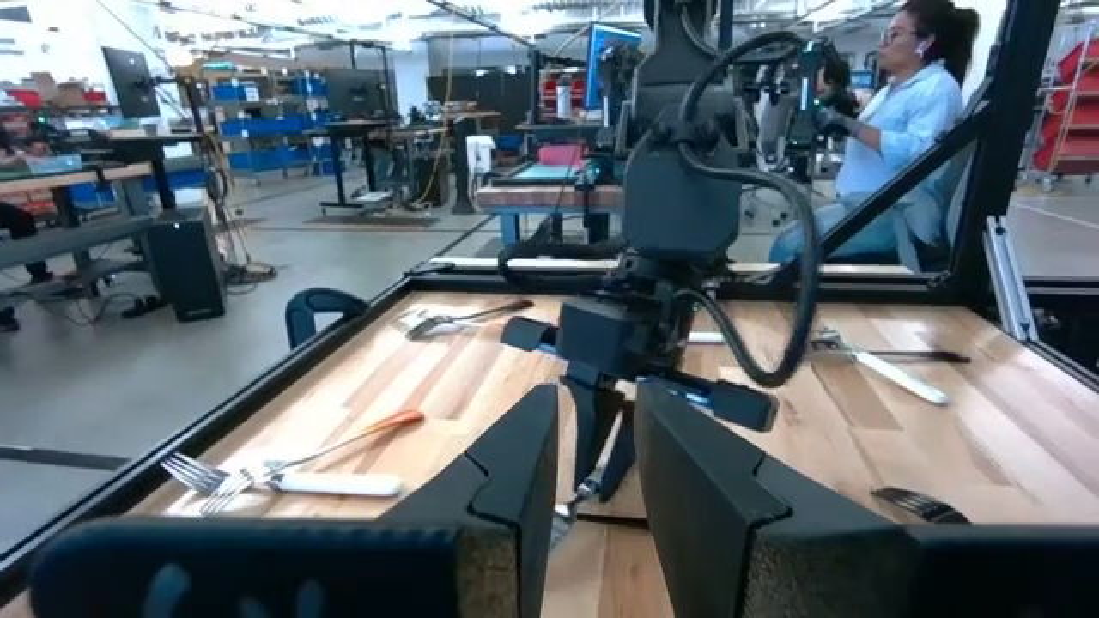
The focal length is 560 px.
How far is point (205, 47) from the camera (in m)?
4.333
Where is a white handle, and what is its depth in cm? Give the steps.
Pixel: (380, 486)
Opposite edges: (268, 482), (399, 486)
Size in pixels = √((399 − 268)² + (486 − 482)²) = 131 px
Physical size ≈ 9.6 cm
Distance = focal length × physical size ÷ size in pixels = 560 × 9.6 ÷ 131 = 41.0 cm
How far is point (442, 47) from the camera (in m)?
5.110
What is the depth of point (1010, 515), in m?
0.342
